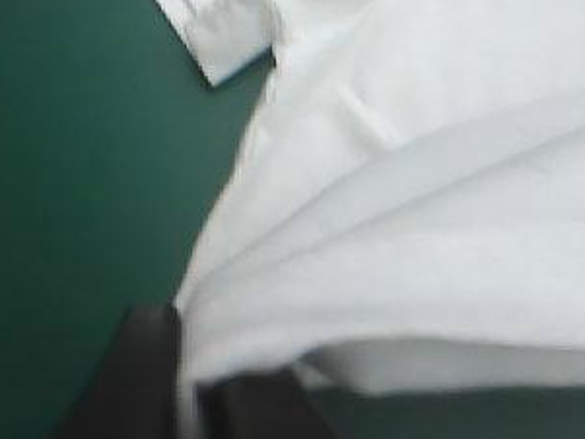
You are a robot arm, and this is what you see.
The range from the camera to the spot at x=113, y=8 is 14 inches.
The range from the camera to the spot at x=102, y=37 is 14 inches.
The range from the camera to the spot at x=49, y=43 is 14 inches.
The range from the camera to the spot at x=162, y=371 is 4 inches.
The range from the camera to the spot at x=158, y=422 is 4 inches.
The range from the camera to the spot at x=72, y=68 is 14 inches.
